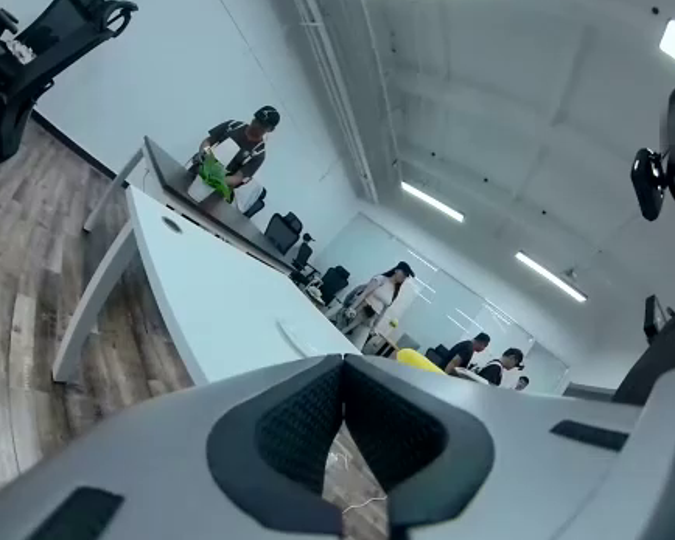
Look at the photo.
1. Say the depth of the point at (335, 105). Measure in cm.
305.4
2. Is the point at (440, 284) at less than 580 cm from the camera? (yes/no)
yes
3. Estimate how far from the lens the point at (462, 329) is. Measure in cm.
401.6
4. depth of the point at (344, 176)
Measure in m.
4.746
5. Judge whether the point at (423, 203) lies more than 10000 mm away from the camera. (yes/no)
no
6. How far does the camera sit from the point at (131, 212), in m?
0.433
